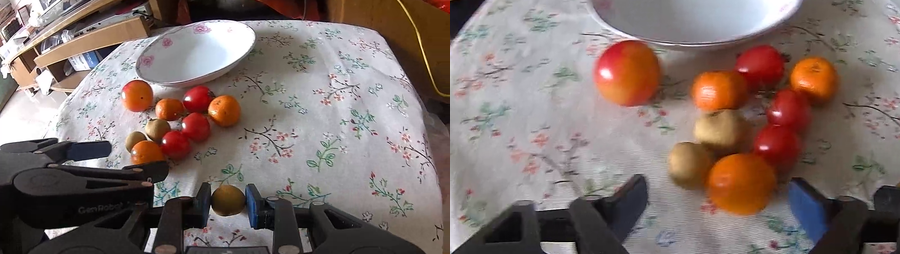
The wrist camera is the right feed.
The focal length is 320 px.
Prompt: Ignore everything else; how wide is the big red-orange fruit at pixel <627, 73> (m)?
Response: 0.044 m

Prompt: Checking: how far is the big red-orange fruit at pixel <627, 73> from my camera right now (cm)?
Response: 18.2 cm

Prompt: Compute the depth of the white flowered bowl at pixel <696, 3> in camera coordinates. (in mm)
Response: 272 mm

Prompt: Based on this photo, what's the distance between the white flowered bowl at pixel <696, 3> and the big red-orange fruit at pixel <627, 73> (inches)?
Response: 4.8 in

